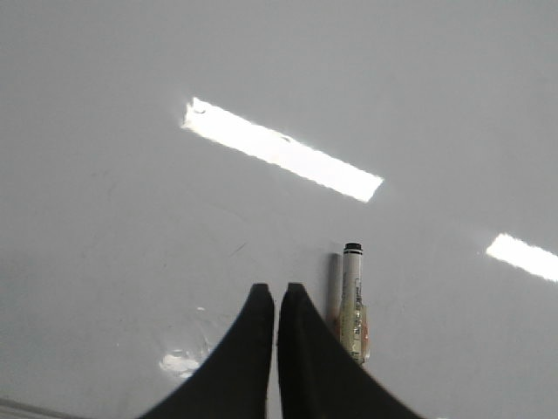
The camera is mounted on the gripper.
the marker at x=352, y=296 along-axis offset from the gripper tips - 0.181 m
hand lateral shift for the marker at x=352, y=296 - right 0.059 m
